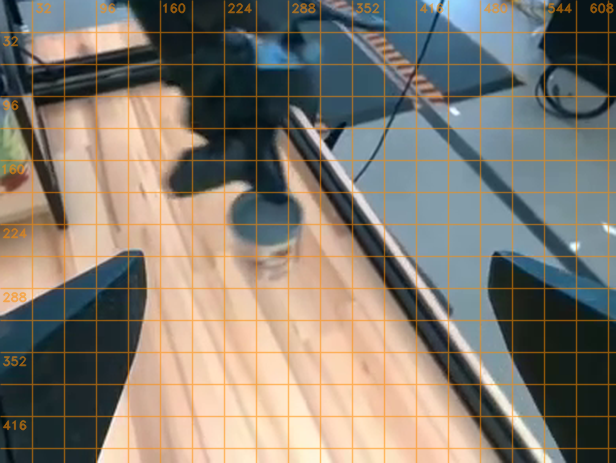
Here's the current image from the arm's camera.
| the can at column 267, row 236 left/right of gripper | Left. |
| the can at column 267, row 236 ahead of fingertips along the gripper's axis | 29 centimetres. |
